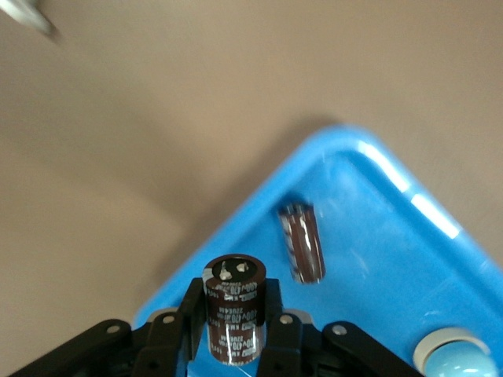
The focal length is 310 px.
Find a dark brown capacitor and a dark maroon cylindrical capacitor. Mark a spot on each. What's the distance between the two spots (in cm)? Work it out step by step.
Dark brown capacitor: pixel (297, 217), depth ≈ 23.0 cm
Dark maroon cylindrical capacitor: pixel (233, 276), depth ≈ 14.2 cm
Offset in the image plane ≈ 4.7 cm
Depth offset = 23.0 - 14.2 = 8.8 cm
Straight-line distance = √(offset in the image plane² + depth offset²) = √(4.7² + 8.8²) = 10.0 cm
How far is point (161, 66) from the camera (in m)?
0.23
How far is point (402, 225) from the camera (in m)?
0.26
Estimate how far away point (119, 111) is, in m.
0.24
